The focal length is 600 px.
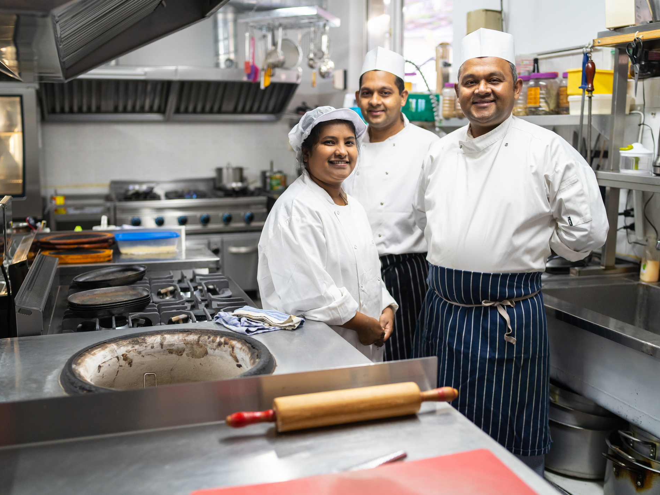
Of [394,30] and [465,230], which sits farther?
[394,30]

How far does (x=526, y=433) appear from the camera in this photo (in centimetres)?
204

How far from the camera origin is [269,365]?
126 cm

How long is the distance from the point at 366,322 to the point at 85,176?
425 centimetres

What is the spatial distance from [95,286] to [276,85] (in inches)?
136

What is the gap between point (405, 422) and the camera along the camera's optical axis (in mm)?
1082

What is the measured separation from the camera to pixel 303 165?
201 centimetres

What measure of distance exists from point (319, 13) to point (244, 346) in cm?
342

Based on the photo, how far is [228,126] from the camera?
571 cm

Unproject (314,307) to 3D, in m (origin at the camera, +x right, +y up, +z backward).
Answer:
(-0.04, -0.17, -1.73)

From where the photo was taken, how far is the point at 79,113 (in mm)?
5188

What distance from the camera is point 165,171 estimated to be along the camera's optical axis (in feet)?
18.3

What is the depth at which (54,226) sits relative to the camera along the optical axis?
469 centimetres

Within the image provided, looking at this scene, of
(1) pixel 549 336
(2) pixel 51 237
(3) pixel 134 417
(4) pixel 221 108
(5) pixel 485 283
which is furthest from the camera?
(4) pixel 221 108

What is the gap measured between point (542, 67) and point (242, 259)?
2893mm

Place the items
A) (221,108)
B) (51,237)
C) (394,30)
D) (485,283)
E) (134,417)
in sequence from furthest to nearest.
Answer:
(221,108) → (394,30) → (51,237) → (485,283) → (134,417)

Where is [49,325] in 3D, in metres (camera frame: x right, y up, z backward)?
(-0.88, -0.25, -1.90)

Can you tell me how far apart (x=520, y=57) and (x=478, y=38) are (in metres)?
1.16

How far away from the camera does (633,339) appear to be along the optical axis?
6.13 feet

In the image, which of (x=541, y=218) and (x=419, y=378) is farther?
(x=541, y=218)

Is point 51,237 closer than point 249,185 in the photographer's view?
Yes

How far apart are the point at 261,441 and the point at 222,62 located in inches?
191

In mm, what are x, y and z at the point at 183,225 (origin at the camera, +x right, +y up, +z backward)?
(-1191, 182, -4911)
